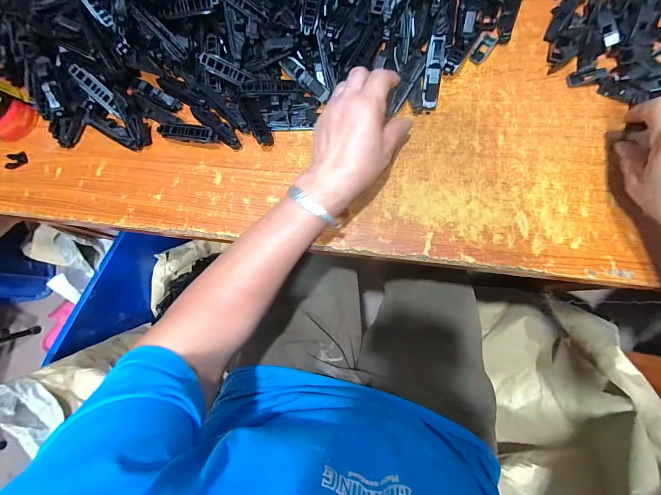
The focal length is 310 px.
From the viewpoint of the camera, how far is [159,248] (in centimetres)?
77.9

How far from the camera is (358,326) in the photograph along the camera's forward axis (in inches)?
19.71

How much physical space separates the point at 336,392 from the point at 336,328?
4.18 inches

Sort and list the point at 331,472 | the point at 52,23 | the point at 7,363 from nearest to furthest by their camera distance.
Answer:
the point at 331,472 → the point at 52,23 → the point at 7,363

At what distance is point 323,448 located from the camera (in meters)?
0.274

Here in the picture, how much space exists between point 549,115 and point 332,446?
0.422 m

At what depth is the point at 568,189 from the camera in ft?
1.114

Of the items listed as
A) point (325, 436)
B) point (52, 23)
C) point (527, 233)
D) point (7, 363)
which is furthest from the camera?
point (7, 363)

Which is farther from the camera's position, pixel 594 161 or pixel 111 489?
pixel 594 161

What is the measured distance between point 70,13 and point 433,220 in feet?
1.643

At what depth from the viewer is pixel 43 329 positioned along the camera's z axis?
3.373 feet

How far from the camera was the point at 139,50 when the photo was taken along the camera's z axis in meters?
0.387

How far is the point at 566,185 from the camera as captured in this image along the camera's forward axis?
34.1 cm

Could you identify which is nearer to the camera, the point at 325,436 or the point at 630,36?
the point at 325,436

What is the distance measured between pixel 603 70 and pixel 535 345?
51.0cm

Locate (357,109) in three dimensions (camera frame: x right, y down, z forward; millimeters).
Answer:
(25, -128, 288)

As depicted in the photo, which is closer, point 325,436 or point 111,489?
point 111,489

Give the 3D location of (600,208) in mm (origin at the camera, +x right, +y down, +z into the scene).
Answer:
(286, -41, 331)

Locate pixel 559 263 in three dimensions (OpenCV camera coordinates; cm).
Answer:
(24.0, 1.7, 32.7)

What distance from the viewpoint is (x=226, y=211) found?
0.373 metres

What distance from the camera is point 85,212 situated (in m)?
0.395

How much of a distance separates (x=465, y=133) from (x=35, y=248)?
1.153 m

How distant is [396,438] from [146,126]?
46.7cm
